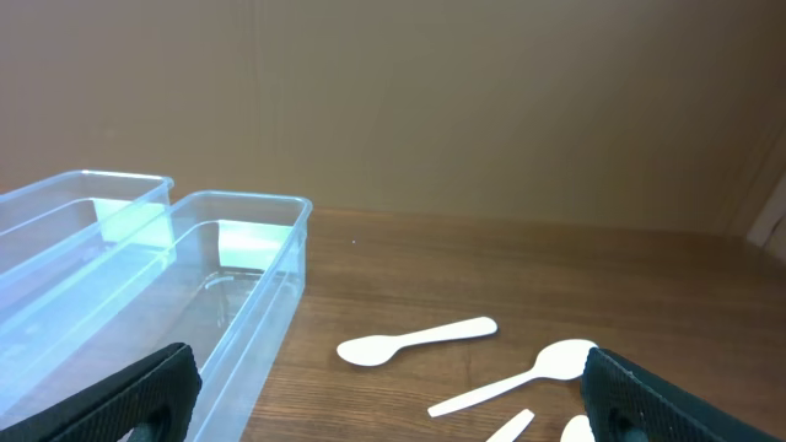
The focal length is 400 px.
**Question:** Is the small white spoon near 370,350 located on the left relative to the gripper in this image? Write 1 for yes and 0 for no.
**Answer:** 1

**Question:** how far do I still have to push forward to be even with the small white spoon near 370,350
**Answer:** approximately 8.0 in

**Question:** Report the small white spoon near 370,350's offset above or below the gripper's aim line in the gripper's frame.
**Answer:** 7.2 in down

